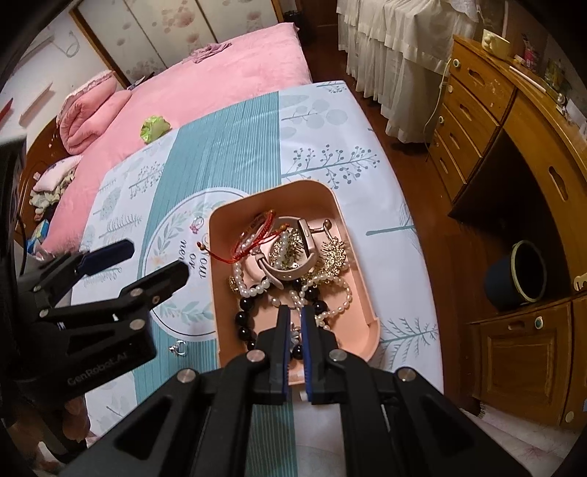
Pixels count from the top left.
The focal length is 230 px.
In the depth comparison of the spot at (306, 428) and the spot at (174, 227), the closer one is the spot at (306, 428).
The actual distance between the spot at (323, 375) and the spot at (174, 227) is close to 11.7 in.
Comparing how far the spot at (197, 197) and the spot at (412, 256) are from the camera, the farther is the spot at (197, 197).
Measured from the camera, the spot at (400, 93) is 29.4 in away.
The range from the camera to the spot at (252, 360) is 3.0 in.
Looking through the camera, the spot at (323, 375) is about 2.9 in away.
